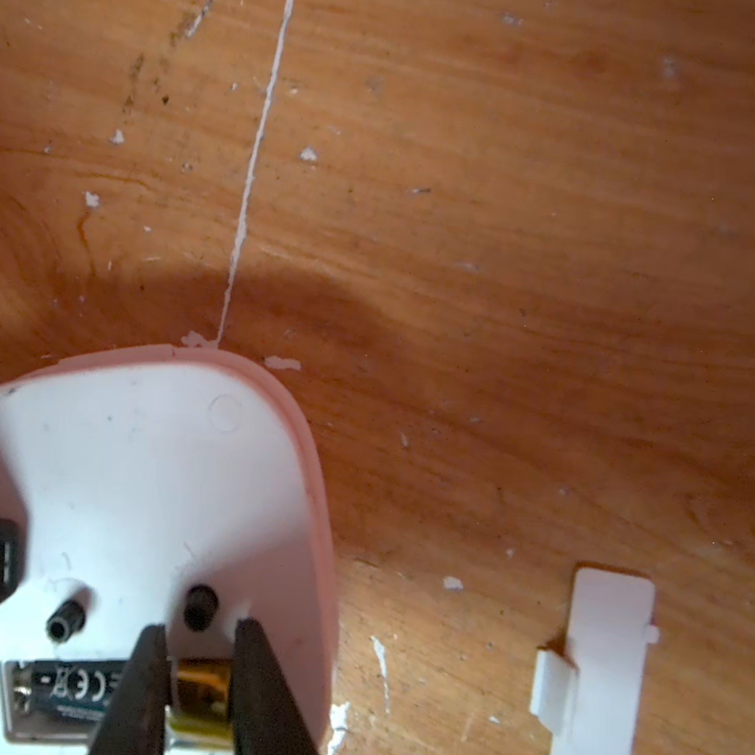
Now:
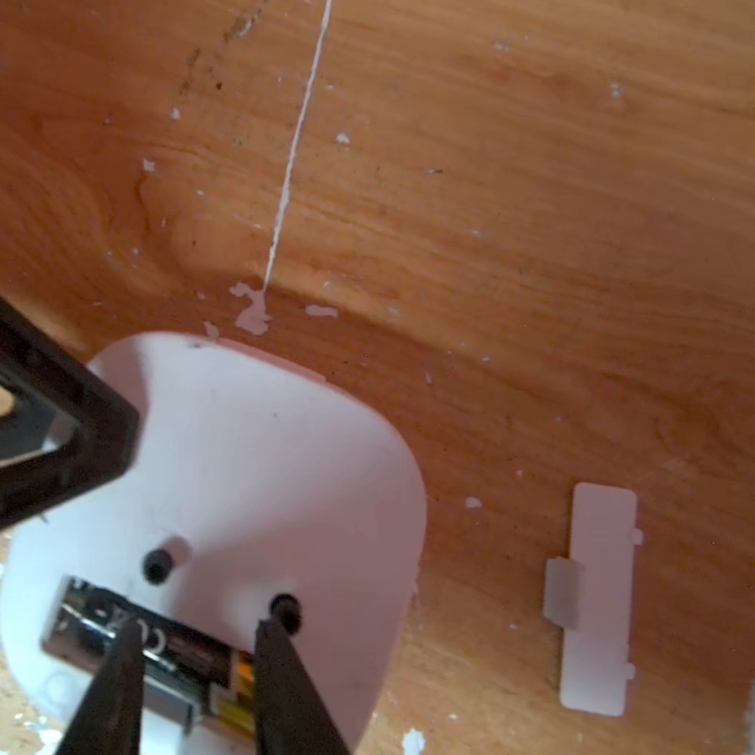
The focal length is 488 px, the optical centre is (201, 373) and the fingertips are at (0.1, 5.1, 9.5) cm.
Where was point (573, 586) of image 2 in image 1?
[567, 681]
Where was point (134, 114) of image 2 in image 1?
[74, 140]
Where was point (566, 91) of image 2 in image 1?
[599, 74]
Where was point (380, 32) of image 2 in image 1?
[356, 14]
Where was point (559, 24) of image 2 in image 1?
out of view
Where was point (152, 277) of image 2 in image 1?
[99, 327]
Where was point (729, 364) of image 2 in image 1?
out of view
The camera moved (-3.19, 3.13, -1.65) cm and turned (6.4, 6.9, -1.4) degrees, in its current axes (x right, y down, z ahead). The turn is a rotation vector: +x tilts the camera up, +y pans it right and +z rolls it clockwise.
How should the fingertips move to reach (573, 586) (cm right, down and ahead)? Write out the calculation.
Match in image 1: (567, 681)
Lens distortion: small
Corrected for the turn = (567, 681) rotated by (-6.4, -6.9, 1.4) degrees = (498, 742)
Disparity in y = 742 − 586 = 156 px
Pixels from centre = 742 − 373 = 369 px
Depth = (focal length × move down − pixels from centre × move ahead) ÷ disparity = (488 × 3.13 − 369 × (-1.65)) ÷ 156 = (1527.44 − (-608.85)) ÷ 156 = 2136.29 ÷ 156 = 13.7 cm
Right of the camera ≈ 10.5 cm
Down from the camera ≈ 5.6 cm
Offset = (right, down, depth) − fingertips = (10.5, 5.6, 13.7) − (0.1, 5.1, 9.5) = (10.4, 0.5, 4.2) cm
Would the fingertips close on that exact spot? no
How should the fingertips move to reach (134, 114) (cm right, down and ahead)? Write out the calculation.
Match in image 1: (74, 140)
Lens distortion: small
Corrected for the turn = (74, 140) rotated by (-6.4, -6.9, 1.4) degrees = (22, 193)
Disparity in x = 22 − 134 = -112 px
Pixels from centre = 22 − 201 = -179 px
Depth = (focal length × move right − pixels from centre × move ahead) ÷ disparity = (488 × (-3.19) − (-179) × (-1.65)) ÷ (-112) = (-1556.72 − 295.35) ÷ (-112) = -1852.07 ÷ (-112) = 16.5 cm
Right of the camera ≈ -2.3 cm
Down from the camera ≈ -8.2 cm
Offset = (right, down, depth) − fingertips = (-2.3, -8.2, 16.5) − (0.1, 5.1, 9.5) = (-2.4, -13.3, 7.0) cm
Would the fingertips close on that exact spot? no
